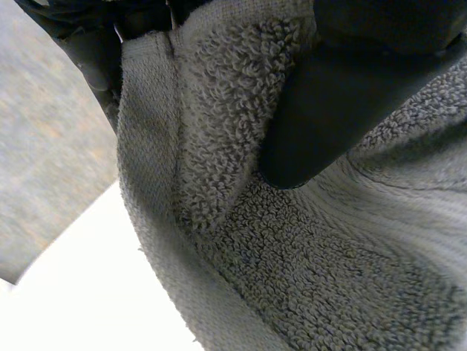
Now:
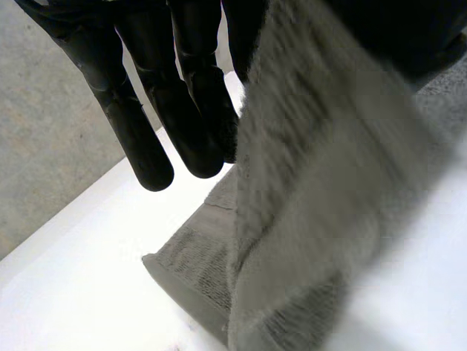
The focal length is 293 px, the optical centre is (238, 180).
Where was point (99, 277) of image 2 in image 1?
[142, 292]
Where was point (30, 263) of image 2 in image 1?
[62, 265]
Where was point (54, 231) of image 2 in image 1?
[89, 225]
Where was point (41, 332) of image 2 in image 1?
out of view
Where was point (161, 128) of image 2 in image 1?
hidden
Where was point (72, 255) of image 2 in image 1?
[107, 257]
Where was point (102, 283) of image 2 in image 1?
[145, 304]
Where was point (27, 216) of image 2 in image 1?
[60, 209]
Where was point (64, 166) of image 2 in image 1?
[96, 149]
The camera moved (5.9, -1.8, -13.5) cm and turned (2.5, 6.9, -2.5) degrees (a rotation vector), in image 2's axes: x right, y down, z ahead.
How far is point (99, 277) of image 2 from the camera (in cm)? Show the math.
Match in image 1: (142, 292)
Lens distortion: small
Without the rotation = (142, 292) rotated by (-2.5, -6.9, 2.5) degrees = (93, 308)
Parallax in y = 308 - 277 = 31 px
Pixels from centre = 308 - 180 = 128 px
Depth = (focal length * move down - pixels from centre * move ahead) / parallax = (293 * (-1.8) - 128 * (-13.5)) / 31 = (-527.4 - (-1728)) / 31 = 1200.6 / 31 = 38.7 cm
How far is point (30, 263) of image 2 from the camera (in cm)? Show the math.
Match in image 1: (62, 265)
Lens distortion: small
Without the rotation = (62, 265) rotated by (-2.5, -6.9, 2.5) degrees = (3, 278)
Parallax in x = 3 - 30 = -27 px
Pixels from centre = 3 - 238 = -235 px
Depth = (focal length * move right - pixels from centre * move ahead) / parallax = (293 * 5.9 - (-235) * (-13.5)) / (-27) = (1728.7 - 3172.5) / (-27) = -1443.8 / (-27) = 53.5 cm
